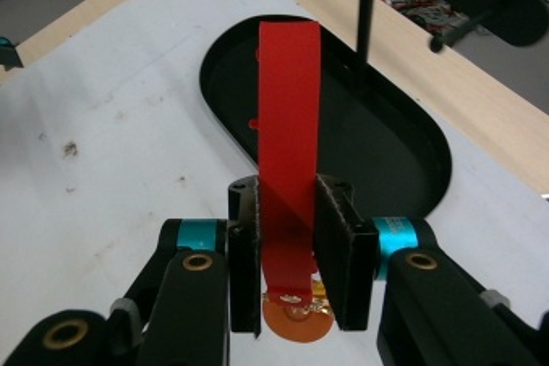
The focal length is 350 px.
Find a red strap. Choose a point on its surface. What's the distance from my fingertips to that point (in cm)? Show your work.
Where the fingertips would meet: pixel (278, 212), depth ~ 11.2 cm
Red strap: pixel (285, 136), depth ~ 10.2 cm
Forward = object depth - fingertip depth = 10.2 - 11.2 = -1.0 cm
Right of the fingertips ~ 0.1 cm
Down from the fingertips ~ -2.3 cm
Total distance = sqrt(forward**2 + right**2 + down**2) = sqrt((-1.0)**2 + 0.1**2 + (-2.3)**2) = 2.5 cm
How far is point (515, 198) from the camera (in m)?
0.311
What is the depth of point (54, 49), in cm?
50.3
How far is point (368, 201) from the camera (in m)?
0.333
